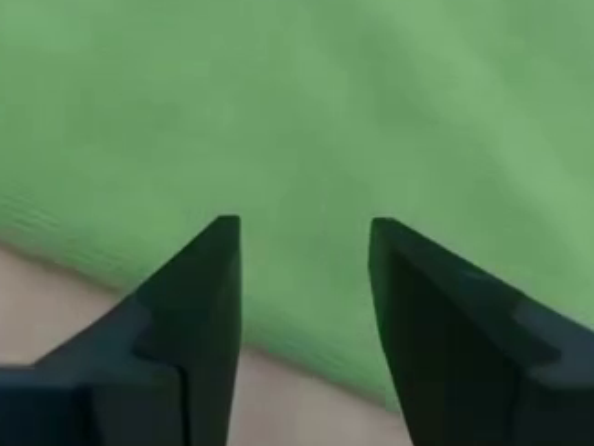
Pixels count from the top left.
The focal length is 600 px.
<question>Please report the up or down distance, in the wrist camera image, between the gripper's pointing line and the green towel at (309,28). No need to be exact.</question>
<answer>up: 0.03 metres</answer>
<question>What's the horizontal offset of the green towel from the tool tip in this view? No need to be exact.</question>
<answer>right: 0.01 metres</answer>
<question>Where along the depth axis is the green towel, counting from the camera? No need to be exact.</question>
<answer>roughly 0.19 metres</answer>
